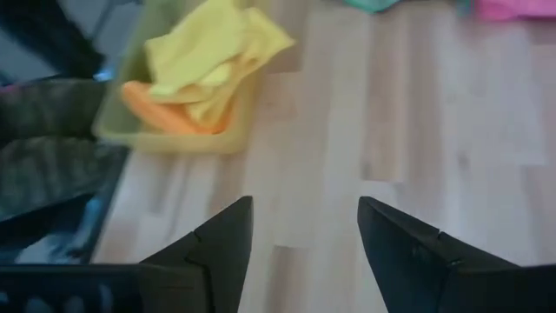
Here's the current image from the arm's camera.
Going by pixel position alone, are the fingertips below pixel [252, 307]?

No.

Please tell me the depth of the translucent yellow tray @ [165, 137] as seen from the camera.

12.8 inches.

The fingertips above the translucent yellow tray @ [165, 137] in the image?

No.

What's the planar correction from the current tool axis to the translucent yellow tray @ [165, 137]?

Left by 5.7 inches and down by 1.4 inches.

